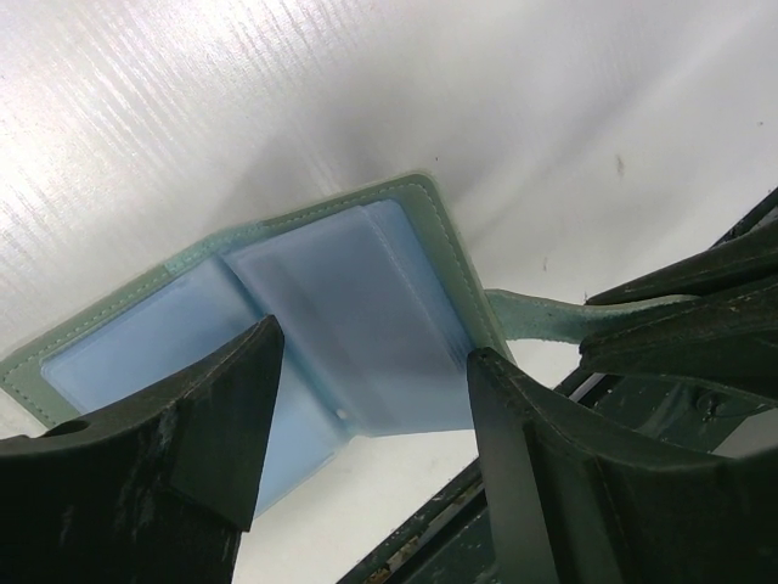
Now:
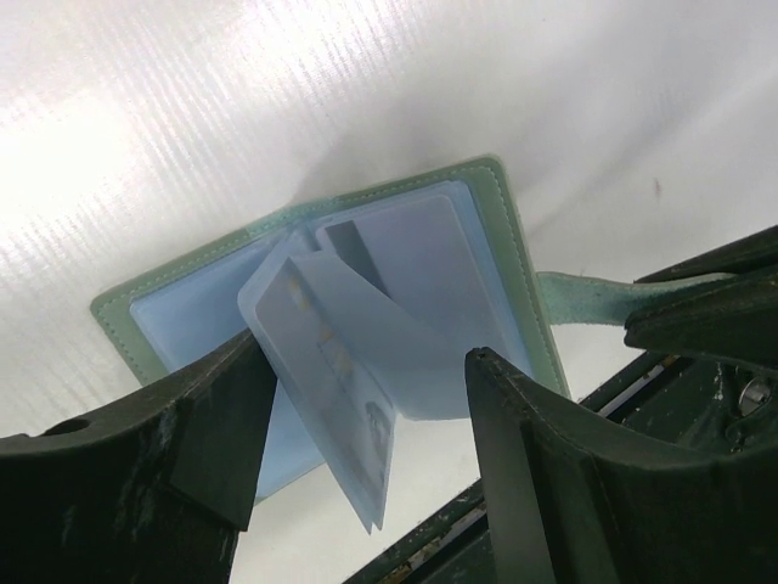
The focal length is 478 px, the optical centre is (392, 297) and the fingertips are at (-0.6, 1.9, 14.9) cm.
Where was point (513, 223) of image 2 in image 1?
[453, 241]
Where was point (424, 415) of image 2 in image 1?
[382, 431]
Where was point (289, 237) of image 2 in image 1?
[214, 271]
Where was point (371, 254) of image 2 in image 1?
[301, 285]
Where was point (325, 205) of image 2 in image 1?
[250, 230]
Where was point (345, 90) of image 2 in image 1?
[266, 87]
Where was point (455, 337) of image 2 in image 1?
[405, 358]
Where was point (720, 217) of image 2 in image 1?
[688, 189]
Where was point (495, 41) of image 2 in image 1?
[431, 17]
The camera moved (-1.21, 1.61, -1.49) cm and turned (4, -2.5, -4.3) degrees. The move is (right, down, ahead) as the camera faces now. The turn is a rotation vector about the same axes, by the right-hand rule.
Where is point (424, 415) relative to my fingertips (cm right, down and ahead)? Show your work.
Match in image 1: (382, 431)
Lens distortion: small
With the camera's turn undone = (382, 431) rotated by (-4, 2.5, 4.3) degrees = (391, 467)
Disparity in y = 467 - 415 = 52 px
Pixels from centre = 467 - 297 = 170 px
Depth = (focal length · move down - pixels from centre · move ahead) / disparity = (478 · 1.61 - 170 · (-1.49)) / 52 = (769.58 - (-253.3)) / 52 = 1022.88 / 52 = 19.7 cm
Right of the camera = (x - centre x) · depth / focal length = (424 - 392) · 19.7 / 478 = 1.3 cm
Down from the camera = (y - centre y) · depth / focal length = (415 - 297) · 19.7 / 478 = 4.9 cm
Offset = (right, down, depth) - fingertips = (1.3, 4.9, 19.7) - (-0.6, 1.9, 14.9) = (1.9, 3.0, 4.8) cm
Is that point where the fingertips would close? no
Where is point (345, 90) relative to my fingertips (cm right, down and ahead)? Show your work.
Match in image 1: (266, 87)
Lens distortion: small
With the camera's turn undone = (266, 87) rotated by (-4, 2.5, 4.3) degrees = (305, 120)
Disparity in x = 305 - 345 = -40 px
Pixels from centre = 305 - 392 = -87 px
Depth = (focal length · move right - pixels from centre · move ahead) / disparity = (478 · (-1.21) - (-87) · (-1.49)) / (-40) = (-578.38 - 129.63) / (-40) = -708.01 / (-40) = 17.7 cm
Right of the camera = (x - centre x) · depth / focal length = (345 - 392) · 17.7 / 478 = -1.7 cm
Down from the camera = (y - centre y) · depth / focal length = (90 - 297) · 17.7 / 478 = -7.7 cm
Offset = (right, down, depth) - fingertips = (-1.7, -7.7, 17.7) - (-0.6, 1.9, 14.9) = (-1.1, -9.6, 2.8) cm
Is that point where the fingertips would close? no
